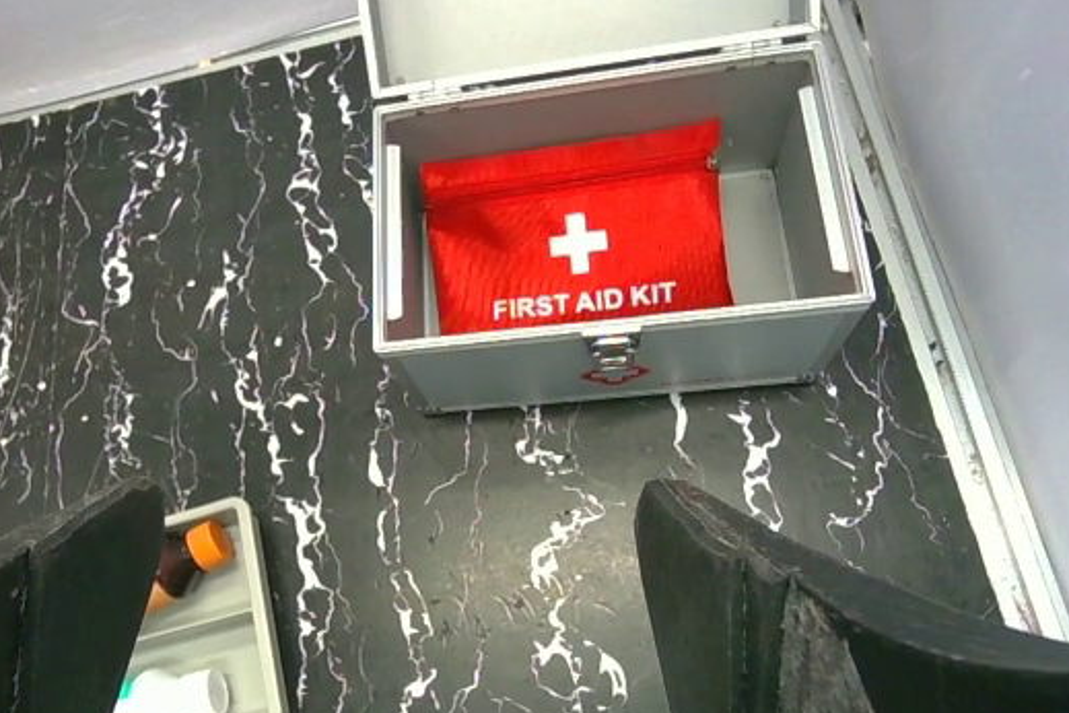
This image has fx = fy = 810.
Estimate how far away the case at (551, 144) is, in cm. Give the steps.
Actual size ≈ 25.2 cm
Edge pixels: (376, 156), (835, 127)
Apparent size = √((835 - 376)² + (156 - 127)²) = 460 px
Depth = focal length · actual size / apparent size = 810 · 25.2 / 460 = 44.4 cm
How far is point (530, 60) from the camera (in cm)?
49.2
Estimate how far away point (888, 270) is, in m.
0.518
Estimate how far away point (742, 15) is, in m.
0.472
